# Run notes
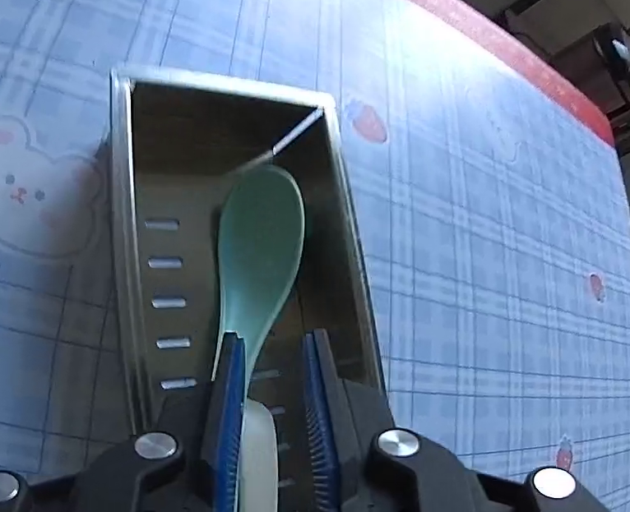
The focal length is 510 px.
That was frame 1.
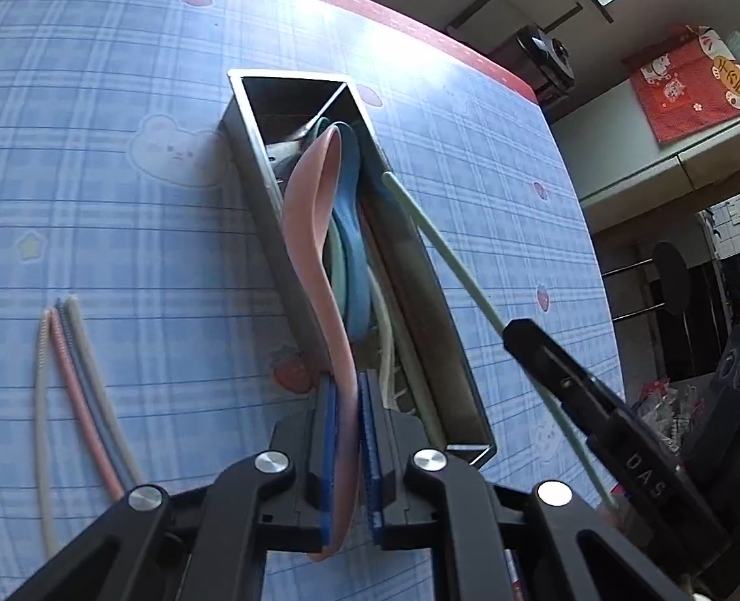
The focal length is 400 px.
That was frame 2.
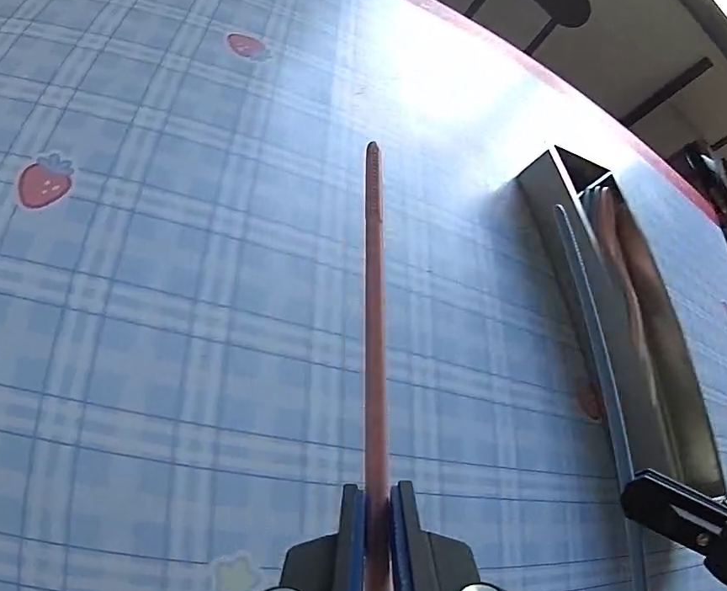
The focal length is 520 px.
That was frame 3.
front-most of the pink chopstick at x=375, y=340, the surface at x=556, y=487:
pink chopstick at x=375, y=340
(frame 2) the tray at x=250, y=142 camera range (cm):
20.2
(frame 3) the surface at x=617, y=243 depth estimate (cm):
36.2
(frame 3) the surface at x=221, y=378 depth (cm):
19.6
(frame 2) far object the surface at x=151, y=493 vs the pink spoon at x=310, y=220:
pink spoon at x=310, y=220
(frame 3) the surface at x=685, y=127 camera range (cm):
143.2
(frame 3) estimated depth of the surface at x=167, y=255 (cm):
20.8
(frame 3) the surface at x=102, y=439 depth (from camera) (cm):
16.1
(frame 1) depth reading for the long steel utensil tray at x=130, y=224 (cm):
15.0
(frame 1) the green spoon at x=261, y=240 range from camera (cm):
20.1
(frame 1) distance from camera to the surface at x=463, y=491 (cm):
6.9
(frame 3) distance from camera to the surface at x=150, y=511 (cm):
15.8
